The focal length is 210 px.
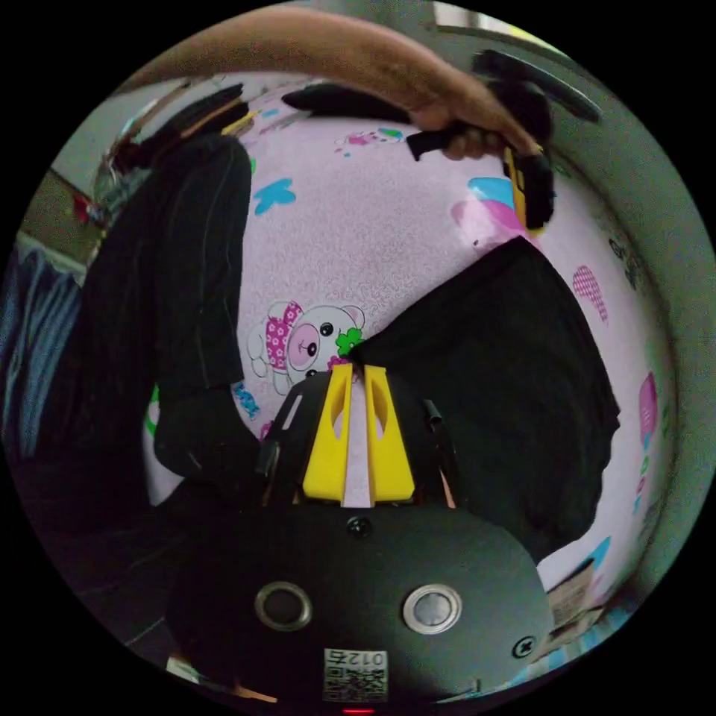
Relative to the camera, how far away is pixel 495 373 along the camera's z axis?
0.510 ft

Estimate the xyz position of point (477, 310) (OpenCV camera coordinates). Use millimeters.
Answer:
(107, -48, 163)

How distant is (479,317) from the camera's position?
0.163 meters

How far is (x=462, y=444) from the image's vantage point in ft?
0.502

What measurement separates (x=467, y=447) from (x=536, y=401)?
0.079m

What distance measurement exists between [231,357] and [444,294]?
21.7cm

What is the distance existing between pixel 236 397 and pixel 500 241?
0.351m

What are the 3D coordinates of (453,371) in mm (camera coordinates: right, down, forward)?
(80, 5, 162)

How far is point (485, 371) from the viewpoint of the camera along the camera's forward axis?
6.19 inches

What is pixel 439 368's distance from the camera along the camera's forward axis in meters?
0.164

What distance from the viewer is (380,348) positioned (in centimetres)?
17.3

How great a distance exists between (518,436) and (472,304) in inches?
4.92

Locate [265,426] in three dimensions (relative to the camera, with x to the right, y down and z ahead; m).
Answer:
(-0.091, 0.061, 0.190)

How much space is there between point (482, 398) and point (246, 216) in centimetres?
37.2

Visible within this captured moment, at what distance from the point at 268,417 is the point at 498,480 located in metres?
0.224

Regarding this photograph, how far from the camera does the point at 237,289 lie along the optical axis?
8.40 inches

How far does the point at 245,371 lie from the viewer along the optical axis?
20.1 cm

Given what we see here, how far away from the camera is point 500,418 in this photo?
150mm
